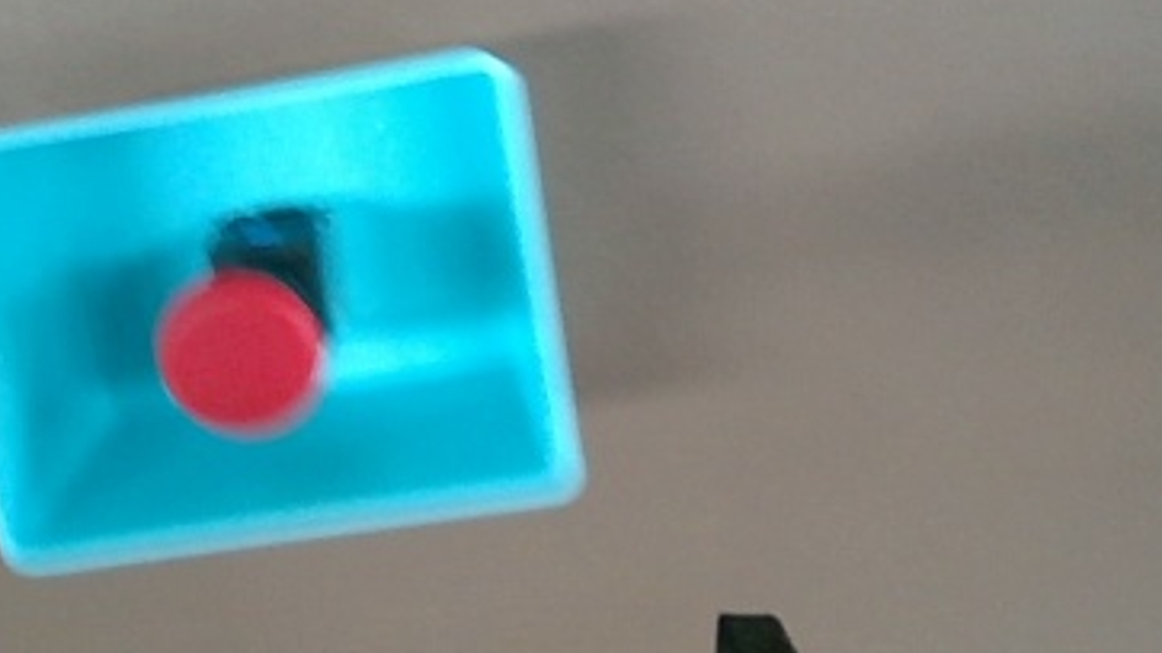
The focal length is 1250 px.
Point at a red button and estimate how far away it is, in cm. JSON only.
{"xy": [238, 340], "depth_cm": 28.3}
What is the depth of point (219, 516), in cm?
31.2
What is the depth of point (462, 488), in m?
0.303
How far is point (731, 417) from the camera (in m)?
0.371
